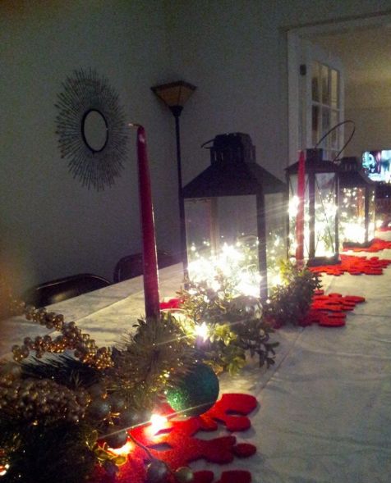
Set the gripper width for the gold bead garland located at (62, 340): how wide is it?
Looks like 4.5 centimeters.
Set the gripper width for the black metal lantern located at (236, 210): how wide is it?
Looks like 20.9 centimeters.
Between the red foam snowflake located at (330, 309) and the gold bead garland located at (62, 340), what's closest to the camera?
The gold bead garland, it seems.
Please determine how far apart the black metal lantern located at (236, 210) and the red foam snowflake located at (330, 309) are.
Close to 30.0 centimeters.
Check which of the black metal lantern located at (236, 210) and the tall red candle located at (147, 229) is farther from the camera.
The black metal lantern.
